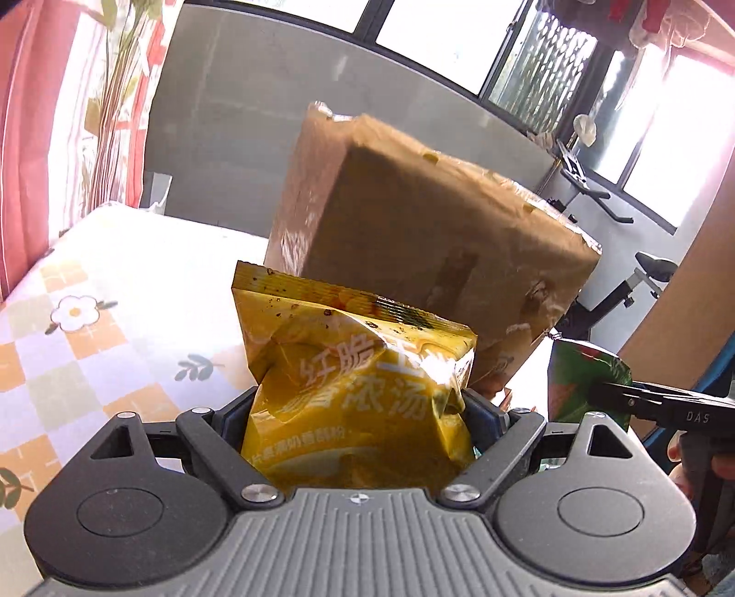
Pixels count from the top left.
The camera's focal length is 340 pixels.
The exercise bike at (642, 276) or the yellow snack bag at (353, 386): which one is nearer the camera?
The yellow snack bag.
between the surface at (154, 517) and the green bag at (583, 381) which is further from camera
The green bag at (583, 381).
How far does the camera sit from the flower-patterned cloth at (92, 322)? No need to be exact.
Roughly 26 centimeters.
Straight-line distance, the exercise bike at (642, 276) to the flower-patterned cloth at (92, 322)? No need to be exact.
Roughly 171 centimeters.
which one closer to camera, the cardboard box at (431, 239) or the surface at (393, 31)?
The cardboard box at (431, 239).
